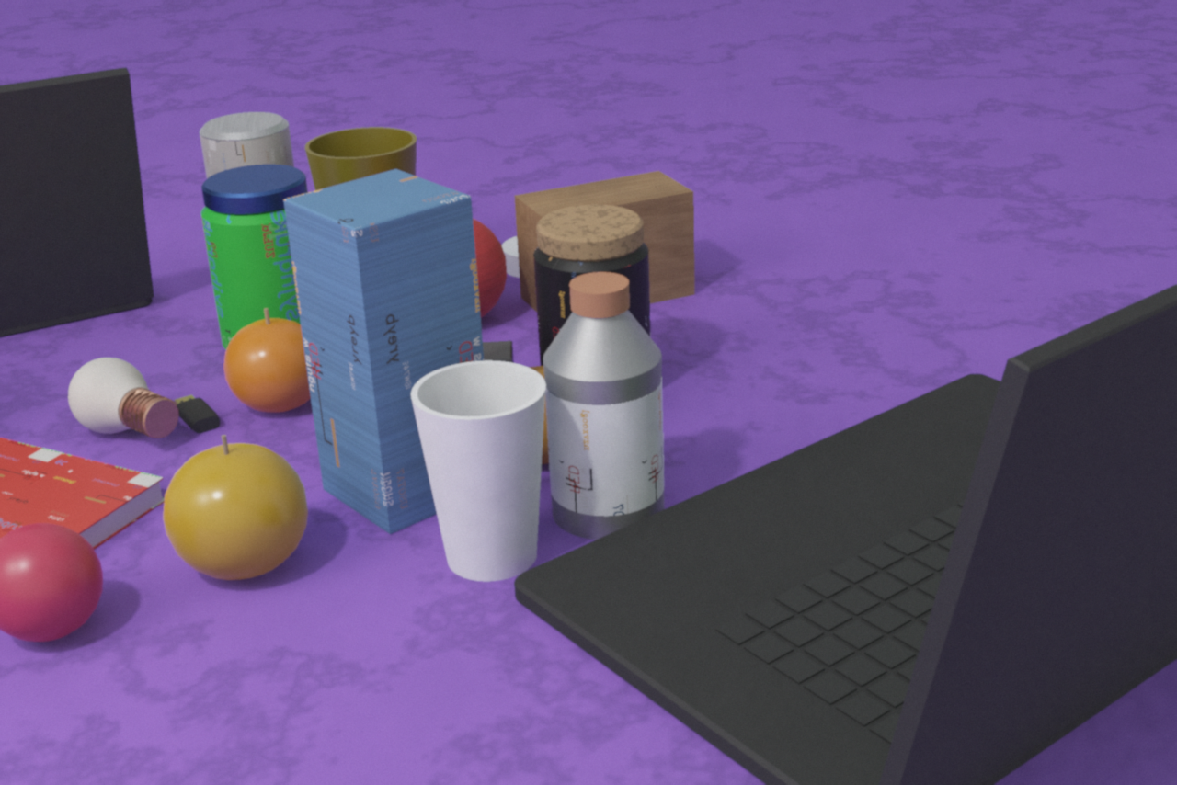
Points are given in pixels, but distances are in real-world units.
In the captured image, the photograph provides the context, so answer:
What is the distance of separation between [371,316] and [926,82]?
1.038m

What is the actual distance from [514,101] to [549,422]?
2.959 feet

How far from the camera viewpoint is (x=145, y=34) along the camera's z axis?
2008 mm

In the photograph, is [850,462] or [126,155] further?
[126,155]

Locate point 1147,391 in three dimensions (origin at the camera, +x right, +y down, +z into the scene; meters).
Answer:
(0.185, 0.000, 0.484)

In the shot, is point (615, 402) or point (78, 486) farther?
point (78, 486)

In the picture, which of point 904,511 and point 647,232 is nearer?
point 904,511

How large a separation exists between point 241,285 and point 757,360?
345mm

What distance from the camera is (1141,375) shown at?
0.475 meters

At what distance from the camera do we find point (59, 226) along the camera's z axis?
1019 mm

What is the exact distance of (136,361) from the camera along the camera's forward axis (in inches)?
39.75

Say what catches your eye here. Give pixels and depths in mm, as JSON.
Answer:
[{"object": "bottle", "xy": [603, 413], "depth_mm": 741}, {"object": "jar", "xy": [250, 244], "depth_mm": 956}]

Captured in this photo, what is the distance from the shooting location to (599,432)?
0.746 meters

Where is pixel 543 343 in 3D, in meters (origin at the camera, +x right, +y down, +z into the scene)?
(-0.028, -0.031, 0.909)

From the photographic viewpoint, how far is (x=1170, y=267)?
42.81 inches

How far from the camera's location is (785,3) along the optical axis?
6.633 feet

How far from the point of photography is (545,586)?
715 millimetres

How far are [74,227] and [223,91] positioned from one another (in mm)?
714
